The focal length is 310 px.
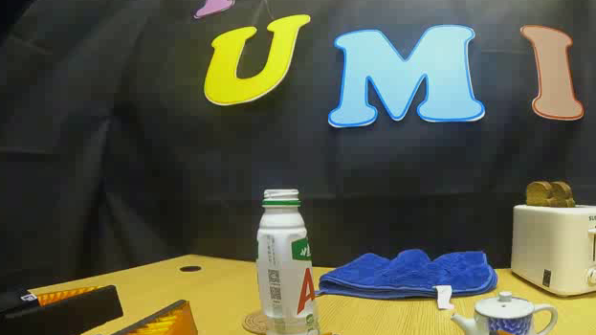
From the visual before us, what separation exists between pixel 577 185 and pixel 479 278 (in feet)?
0.966

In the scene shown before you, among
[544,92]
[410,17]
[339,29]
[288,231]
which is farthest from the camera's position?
[339,29]

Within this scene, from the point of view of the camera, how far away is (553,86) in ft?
1.318

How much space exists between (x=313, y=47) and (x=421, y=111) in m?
0.275

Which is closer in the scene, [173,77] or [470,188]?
[470,188]

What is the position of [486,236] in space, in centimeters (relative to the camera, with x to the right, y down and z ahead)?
(32.7, 13.6, 44.6)

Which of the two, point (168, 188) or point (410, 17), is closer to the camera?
point (410, 17)

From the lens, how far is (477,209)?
1.485 feet

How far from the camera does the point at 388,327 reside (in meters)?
0.276

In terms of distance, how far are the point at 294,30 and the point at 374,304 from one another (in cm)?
61.7

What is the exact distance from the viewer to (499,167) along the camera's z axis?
0.440 m

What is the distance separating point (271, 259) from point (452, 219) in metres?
0.365

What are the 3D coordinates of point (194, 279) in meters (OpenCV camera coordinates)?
(-0.210, 0.219, 0.519)

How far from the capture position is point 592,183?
1.196 ft

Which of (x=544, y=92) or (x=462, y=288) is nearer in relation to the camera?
(x=462, y=288)

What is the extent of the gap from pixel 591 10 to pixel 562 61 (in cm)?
21.5

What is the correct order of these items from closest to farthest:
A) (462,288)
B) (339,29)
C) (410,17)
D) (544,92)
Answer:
(462,288) → (544,92) → (410,17) → (339,29)

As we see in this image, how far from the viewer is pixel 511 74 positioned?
43.3cm

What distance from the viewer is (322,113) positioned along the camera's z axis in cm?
57.6

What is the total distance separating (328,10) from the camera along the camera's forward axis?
1.914ft

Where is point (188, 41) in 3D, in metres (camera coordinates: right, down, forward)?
(-0.320, -0.374, 0.713)

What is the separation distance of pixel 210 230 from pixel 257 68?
0.407 metres

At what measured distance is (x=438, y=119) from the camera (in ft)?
1.583
